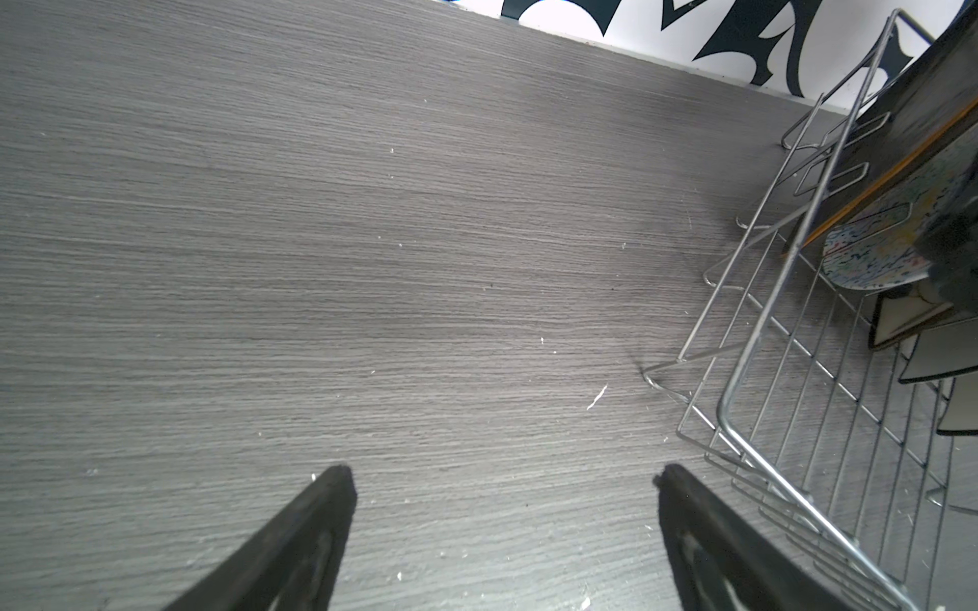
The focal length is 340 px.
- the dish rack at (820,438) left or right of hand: Right
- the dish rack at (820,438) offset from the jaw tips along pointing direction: 14cm
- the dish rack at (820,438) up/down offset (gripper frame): Down: 14cm
